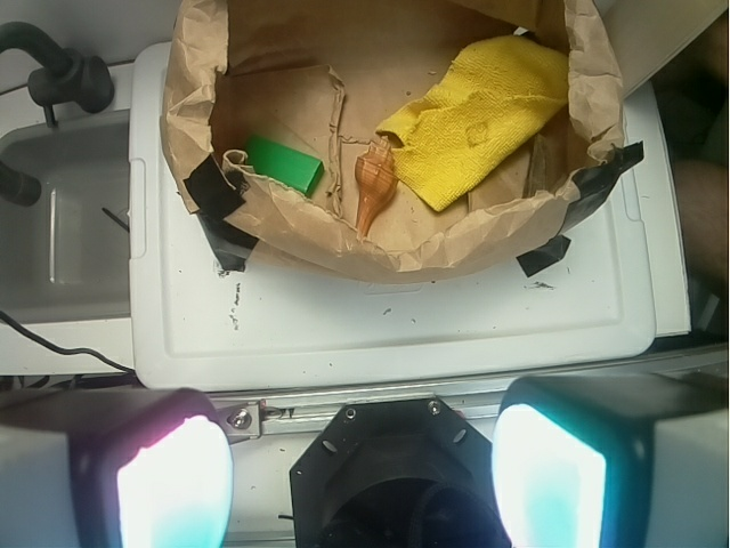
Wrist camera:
> Please give distance of the yellow cloth seen at (479, 120) from the spot at (183, 126).
8 inches
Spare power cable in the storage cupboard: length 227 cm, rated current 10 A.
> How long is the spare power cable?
227 cm
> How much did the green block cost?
I can't tell its price from a photo.
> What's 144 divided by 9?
144 divided by 9 is 16.
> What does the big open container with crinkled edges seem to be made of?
It looks like brown paper.
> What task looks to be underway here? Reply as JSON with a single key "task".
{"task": "picking items out of or placing them into an open container"}
